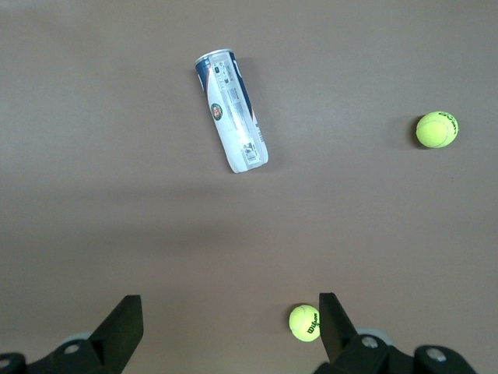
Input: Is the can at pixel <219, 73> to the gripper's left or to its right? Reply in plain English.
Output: left
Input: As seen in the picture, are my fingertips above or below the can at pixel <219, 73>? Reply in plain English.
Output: In the picture, the fingertips are below the can at pixel <219, 73>.
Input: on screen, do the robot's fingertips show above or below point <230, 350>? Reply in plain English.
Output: In the shot, the robot's fingertips are above point <230, 350>.
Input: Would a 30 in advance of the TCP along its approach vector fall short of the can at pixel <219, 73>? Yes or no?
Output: No
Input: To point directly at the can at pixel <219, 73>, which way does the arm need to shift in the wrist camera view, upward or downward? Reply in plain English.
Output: Head up to aim at the can at pixel <219, 73>.
